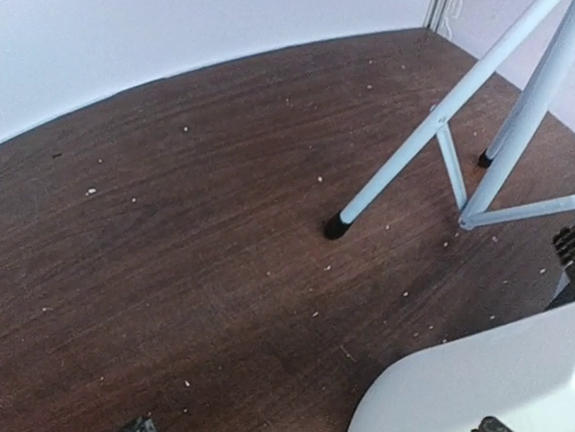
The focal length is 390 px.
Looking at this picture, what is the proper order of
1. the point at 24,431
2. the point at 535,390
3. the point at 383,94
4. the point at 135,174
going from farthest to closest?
the point at 383,94, the point at 135,174, the point at 24,431, the point at 535,390

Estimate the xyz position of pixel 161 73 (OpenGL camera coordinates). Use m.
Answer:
(-0.193, 0.218, -0.547)

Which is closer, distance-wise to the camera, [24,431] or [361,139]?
[24,431]

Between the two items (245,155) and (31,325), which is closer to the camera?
(31,325)

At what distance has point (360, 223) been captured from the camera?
388 millimetres

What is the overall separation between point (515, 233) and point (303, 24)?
490 mm

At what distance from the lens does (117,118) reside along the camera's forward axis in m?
0.475

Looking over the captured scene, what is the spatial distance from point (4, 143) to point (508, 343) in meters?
0.595

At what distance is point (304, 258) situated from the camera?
14.03 inches

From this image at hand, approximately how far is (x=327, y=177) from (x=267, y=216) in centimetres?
8.7

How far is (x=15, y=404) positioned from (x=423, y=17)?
3.167 ft

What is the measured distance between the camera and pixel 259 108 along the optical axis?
0.502m

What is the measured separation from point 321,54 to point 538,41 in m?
0.446

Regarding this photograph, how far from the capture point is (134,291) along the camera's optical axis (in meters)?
0.321

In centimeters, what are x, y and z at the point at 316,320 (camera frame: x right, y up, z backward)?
(2.4, -8.8, -31.7)

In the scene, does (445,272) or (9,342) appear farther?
(445,272)

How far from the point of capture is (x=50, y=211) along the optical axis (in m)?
0.370

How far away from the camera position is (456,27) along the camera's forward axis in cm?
76.5

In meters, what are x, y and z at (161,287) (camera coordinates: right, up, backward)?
(-0.112, -0.061, -0.326)

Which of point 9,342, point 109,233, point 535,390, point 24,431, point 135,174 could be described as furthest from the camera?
point 135,174

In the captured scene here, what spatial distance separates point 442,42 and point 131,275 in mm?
744

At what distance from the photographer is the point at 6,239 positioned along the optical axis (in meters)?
0.342

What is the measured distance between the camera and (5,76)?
408mm
